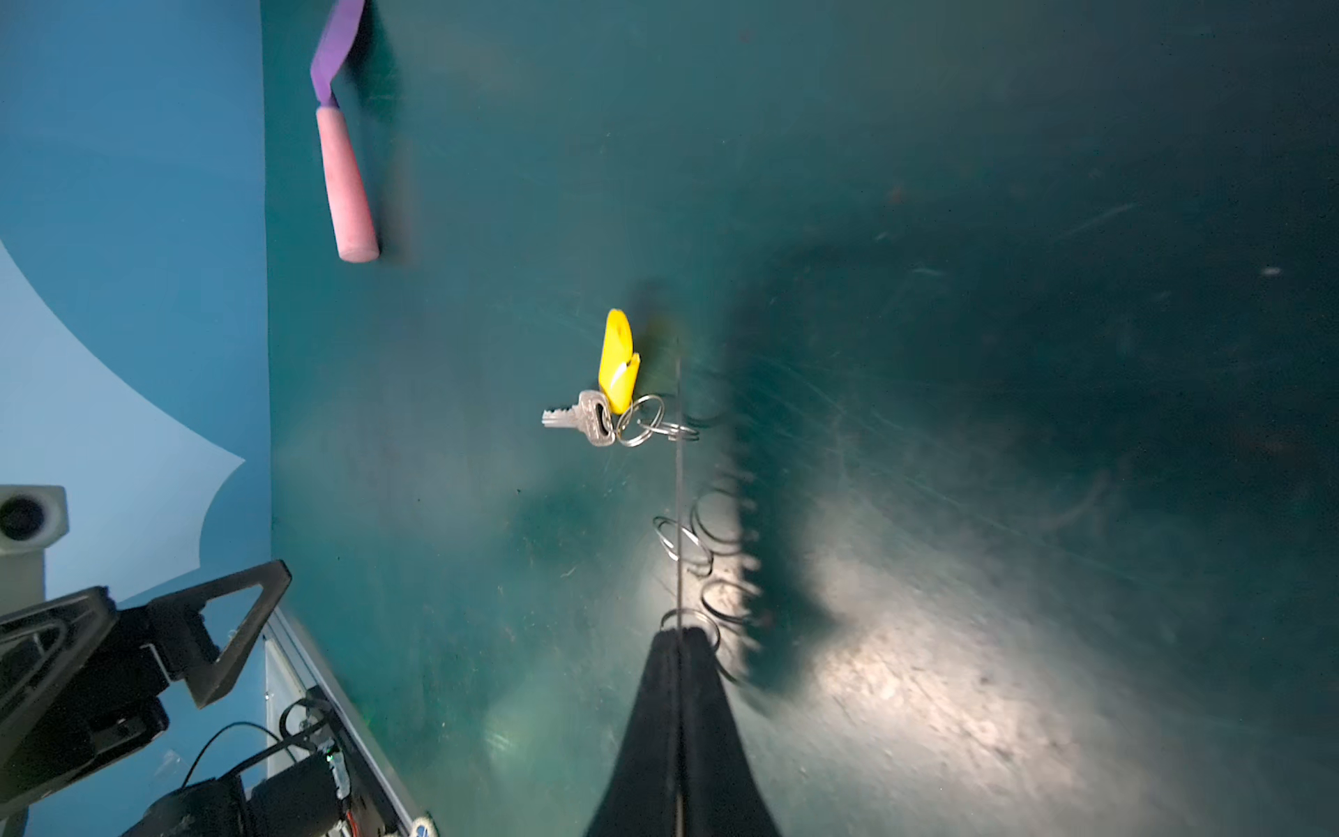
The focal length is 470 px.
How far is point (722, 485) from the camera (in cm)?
17.7
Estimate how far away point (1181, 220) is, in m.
0.10
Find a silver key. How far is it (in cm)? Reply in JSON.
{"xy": [588, 413], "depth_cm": 20.1}
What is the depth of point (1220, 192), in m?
0.10
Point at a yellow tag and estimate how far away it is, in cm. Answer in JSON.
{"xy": [621, 361], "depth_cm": 18.2}
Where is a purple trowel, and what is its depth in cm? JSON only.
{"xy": [356, 236], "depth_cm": 33.6}
